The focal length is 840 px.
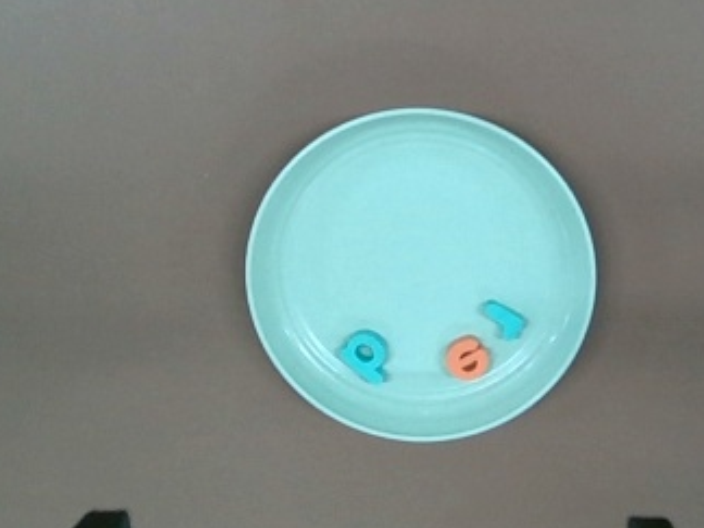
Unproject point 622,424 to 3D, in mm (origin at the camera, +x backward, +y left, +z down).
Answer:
(-509, -167, 99)

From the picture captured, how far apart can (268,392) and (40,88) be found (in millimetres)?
223

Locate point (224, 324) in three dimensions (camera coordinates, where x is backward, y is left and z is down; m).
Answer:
(-0.525, 0.076, 0.036)

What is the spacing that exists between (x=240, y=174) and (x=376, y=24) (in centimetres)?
11.7

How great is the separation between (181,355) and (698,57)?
352mm

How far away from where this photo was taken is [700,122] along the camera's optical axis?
1.475ft

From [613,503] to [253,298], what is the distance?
26.1cm

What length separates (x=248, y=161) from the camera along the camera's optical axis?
49.2cm

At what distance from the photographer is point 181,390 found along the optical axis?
542mm

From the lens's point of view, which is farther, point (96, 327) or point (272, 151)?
point (96, 327)

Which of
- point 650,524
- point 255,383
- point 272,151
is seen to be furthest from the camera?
point 255,383

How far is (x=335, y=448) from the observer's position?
540mm

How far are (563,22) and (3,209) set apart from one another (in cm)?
34.5

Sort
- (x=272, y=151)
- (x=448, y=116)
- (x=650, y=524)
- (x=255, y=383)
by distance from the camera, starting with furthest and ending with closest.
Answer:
(x=255, y=383), (x=272, y=151), (x=448, y=116), (x=650, y=524)

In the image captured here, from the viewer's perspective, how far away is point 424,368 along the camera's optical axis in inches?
20.12

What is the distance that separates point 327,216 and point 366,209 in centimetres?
2.3

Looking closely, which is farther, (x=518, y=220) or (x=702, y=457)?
(x=702, y=457)

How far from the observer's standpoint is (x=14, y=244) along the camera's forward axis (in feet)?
1.73

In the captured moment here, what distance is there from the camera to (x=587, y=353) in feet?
1.63

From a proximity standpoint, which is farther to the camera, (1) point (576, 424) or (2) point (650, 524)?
(1) point (576, 424)

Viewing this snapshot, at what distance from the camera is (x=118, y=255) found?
0.52m

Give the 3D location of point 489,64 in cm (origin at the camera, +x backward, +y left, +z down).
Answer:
(-45.7, -7.7, -11.1)

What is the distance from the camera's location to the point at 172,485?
1.849 feet
